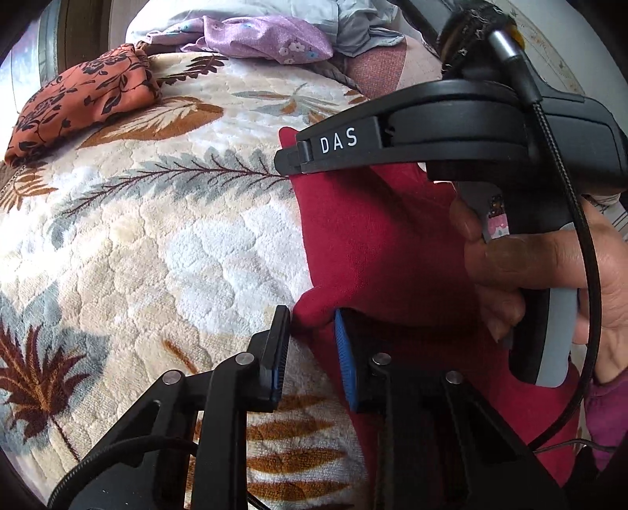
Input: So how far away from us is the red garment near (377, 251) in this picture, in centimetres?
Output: 12.2 cm
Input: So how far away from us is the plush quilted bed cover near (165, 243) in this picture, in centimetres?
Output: 13.2 cm
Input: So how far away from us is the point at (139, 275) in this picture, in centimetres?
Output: 11.6 cm
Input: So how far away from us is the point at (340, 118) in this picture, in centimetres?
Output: 6.7 cm
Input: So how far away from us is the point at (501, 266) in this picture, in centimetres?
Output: 7.6 cm
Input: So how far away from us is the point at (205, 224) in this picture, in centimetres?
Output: 15.0 cm
